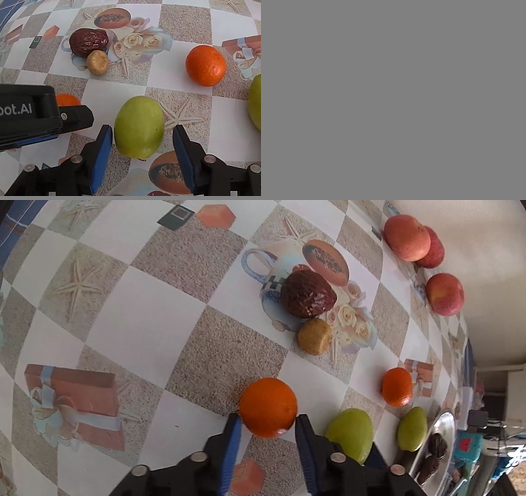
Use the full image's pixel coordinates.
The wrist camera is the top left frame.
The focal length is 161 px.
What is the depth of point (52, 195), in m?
0.119
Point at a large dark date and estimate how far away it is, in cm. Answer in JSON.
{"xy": [89, 42], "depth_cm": 16.0}
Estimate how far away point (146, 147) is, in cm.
10.9
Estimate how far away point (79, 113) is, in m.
0.118
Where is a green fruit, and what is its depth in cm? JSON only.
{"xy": [139, 126], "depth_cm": 11.0}
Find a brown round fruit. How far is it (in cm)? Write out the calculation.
Pixel: (97, 62)
Endpoints: (97, 50), (97, 75)
Size in pixels = 75 - 50 = 25 px
True size ≈ 2.6 cm
Depth = focal length * true size / size in pixels = 161 * 2.6 / 25 = 16.7 cm
